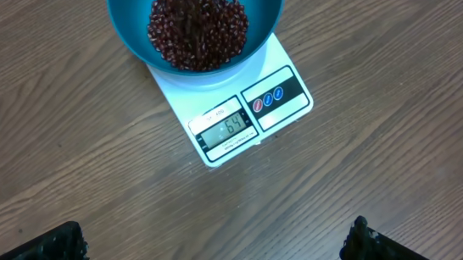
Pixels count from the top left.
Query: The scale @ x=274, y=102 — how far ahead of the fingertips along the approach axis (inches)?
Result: About 9.8in.
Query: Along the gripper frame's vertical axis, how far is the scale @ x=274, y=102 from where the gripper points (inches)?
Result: It's 1.3in down.
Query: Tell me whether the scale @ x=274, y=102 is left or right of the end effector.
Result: Right for the scale @ x=274, y=102.
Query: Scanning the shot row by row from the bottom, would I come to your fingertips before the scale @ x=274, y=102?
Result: Yes.
